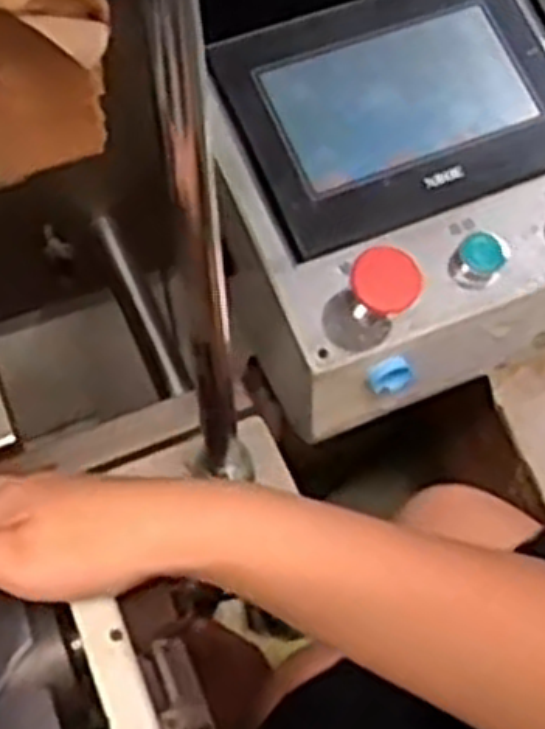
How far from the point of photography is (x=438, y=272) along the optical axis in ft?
2.091

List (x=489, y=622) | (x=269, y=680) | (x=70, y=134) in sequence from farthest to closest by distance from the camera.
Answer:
(x=269, y=680) > (x=489, y=622) > (x=70, y=134)

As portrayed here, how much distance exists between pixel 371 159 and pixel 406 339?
111 mm

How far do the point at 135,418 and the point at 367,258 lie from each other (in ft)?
0.608

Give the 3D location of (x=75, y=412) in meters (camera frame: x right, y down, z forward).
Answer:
(-0.180, 0.043, 1.013)

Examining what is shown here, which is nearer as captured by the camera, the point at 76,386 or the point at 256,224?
the point at 256,224

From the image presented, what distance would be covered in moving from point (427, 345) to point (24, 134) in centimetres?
36.3

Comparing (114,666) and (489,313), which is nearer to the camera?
(114,666)

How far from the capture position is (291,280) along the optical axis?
0.630 meters

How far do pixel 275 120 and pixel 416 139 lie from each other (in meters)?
0.089

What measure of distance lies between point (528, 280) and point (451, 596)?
26.9 cm

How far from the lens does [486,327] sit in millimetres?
660

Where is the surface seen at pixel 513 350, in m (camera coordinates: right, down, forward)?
(0.156, -0.009, 0.701)

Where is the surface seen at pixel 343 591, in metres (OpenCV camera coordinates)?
(0.028, 0.088, 0.435)

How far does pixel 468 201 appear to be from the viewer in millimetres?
653

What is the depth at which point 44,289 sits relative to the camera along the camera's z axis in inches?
32.31

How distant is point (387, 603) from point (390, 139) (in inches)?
12.61

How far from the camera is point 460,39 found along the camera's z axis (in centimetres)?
68.2

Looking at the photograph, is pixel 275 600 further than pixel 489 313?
No

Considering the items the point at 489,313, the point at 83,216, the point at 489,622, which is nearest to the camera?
the point at 489,622

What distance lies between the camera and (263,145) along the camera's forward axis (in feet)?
2.095

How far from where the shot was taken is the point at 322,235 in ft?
2.072

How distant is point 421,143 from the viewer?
2.157 feet
